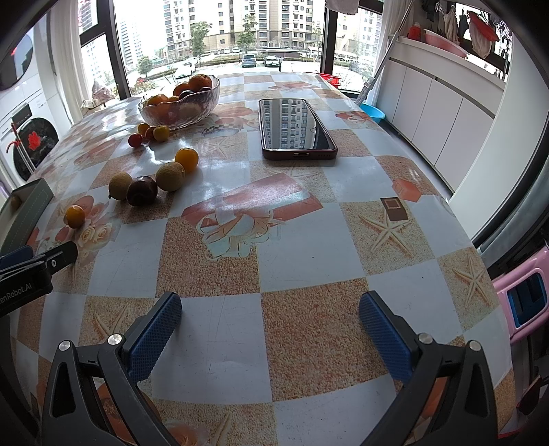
> The spot at pixel (200, 388) is less than 200 mm from camera, true? Yes or no?
yes
> The spot at pixel (239, 187) is less than 68 mm from camera, true? Yes or no?
no
> The spot at pixel (259, 138) is less than 100 mm from camera, true? Yes or no?
no
